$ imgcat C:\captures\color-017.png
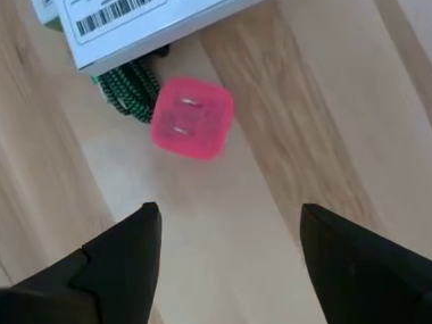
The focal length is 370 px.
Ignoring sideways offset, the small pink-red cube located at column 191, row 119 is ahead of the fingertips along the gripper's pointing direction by 6.3cm.
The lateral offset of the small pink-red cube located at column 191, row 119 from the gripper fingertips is 1.4cm to the left.
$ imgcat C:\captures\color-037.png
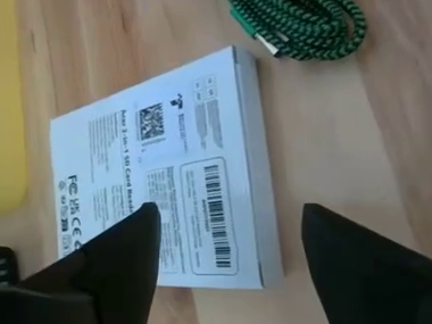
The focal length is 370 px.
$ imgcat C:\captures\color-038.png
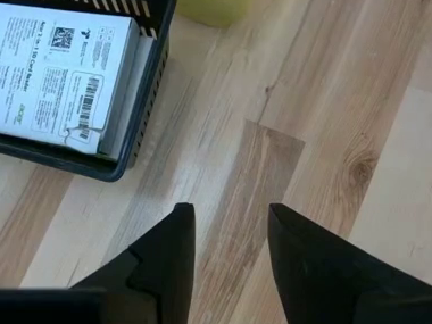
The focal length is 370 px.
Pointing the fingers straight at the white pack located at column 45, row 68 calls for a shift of 10.6cm to the left and 3.0cm up.
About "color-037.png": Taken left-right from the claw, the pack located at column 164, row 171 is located 2.4cm to the left.
